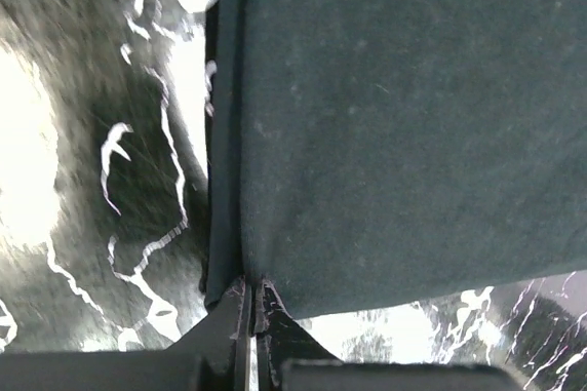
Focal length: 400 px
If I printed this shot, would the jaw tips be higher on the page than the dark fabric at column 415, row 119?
no
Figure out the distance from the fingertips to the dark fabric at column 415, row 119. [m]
0.087
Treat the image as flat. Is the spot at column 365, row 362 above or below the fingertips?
below
